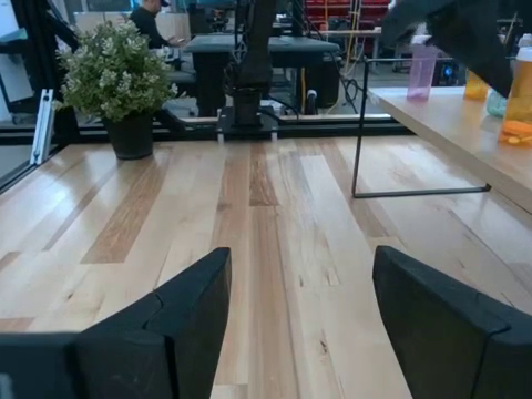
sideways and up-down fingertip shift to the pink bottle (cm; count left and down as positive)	(-14.6, -6.8)
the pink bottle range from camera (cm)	36.2
